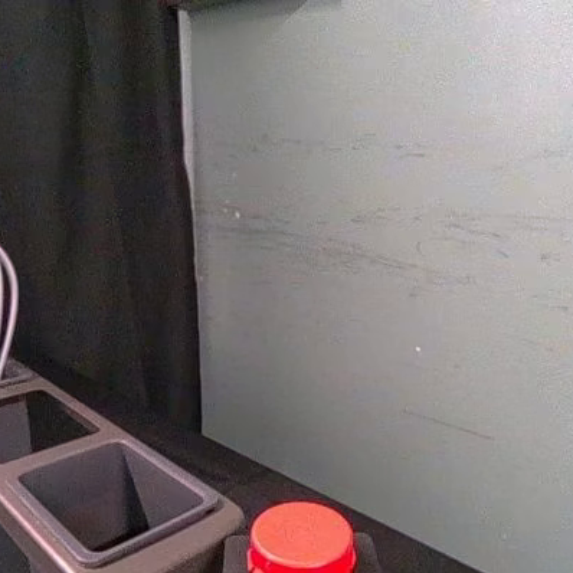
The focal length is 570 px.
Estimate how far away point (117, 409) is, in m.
0.663
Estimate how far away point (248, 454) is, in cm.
99.4
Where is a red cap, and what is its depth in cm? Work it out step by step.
Location: (300, 553)
Edge pixels: (248, 567), (353, 567)
Size in pixels = 353 - 248 = 105 px
True size ≈ 2.5 cm
Depth = focal length · true size / size in pixels = 570 · 2.5 / 105 = 13.6 cm
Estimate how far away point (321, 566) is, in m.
0.126
